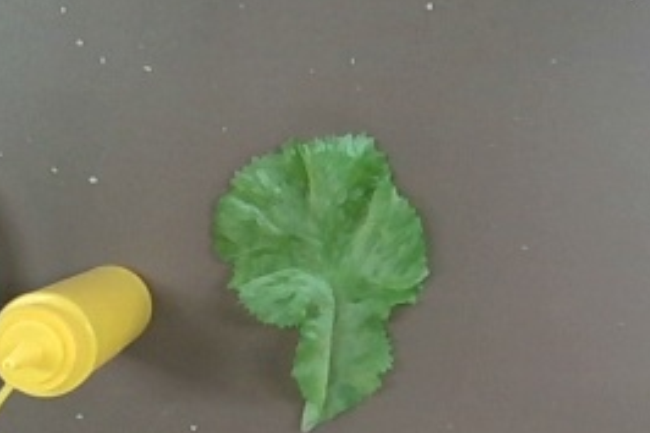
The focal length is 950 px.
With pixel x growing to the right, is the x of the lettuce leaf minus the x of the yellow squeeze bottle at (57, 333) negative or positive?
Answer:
positive
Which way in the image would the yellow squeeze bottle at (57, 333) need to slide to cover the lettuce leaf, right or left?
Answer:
right
